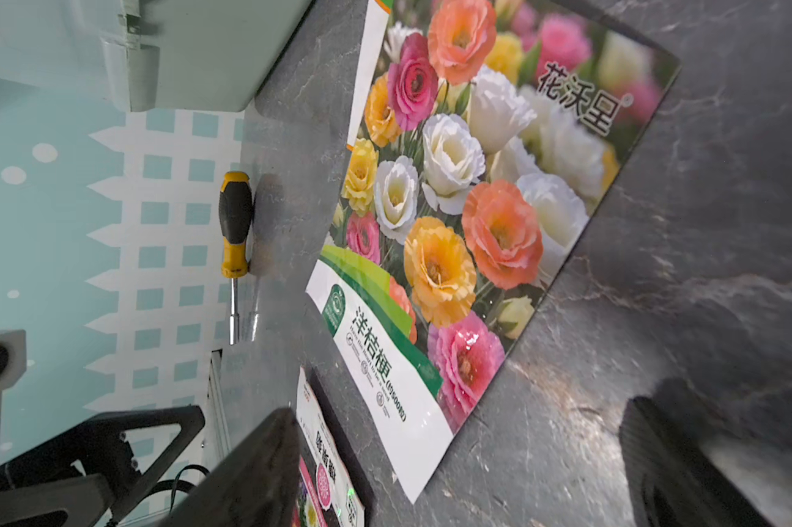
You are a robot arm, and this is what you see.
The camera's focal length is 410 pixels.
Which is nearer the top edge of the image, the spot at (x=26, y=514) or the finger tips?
the finger tips
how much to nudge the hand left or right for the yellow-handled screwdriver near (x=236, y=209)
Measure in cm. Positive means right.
-23.4
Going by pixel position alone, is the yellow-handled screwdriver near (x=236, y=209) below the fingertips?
no
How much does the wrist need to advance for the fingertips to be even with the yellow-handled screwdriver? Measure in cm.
32.0
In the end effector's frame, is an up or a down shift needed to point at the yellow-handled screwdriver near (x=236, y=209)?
down
